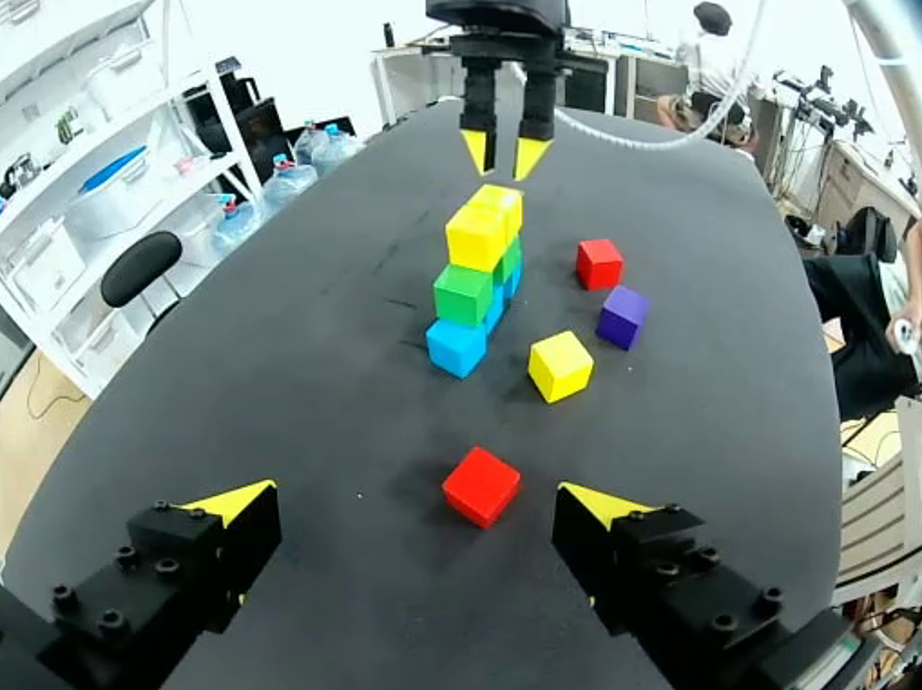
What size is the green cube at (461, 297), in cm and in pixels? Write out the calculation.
Physical span ≈ 3.7 cm
Endpoints: (455, 323), (468, 268)
Span in the image = √((468 − 455)² + (323 − 268)²) = 57 px
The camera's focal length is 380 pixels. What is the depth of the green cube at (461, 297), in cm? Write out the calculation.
Distance = focal length × physical span / span in the image = 380 × 3.7 / 57 = 24.7 cm
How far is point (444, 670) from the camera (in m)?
0.148
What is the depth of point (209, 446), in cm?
26.1
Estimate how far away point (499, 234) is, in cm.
23.3
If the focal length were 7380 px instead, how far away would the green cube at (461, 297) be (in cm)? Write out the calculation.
Distance = focal length × physical span / span in the image = 7380 × 3.7 / 57 = 479.1 cm
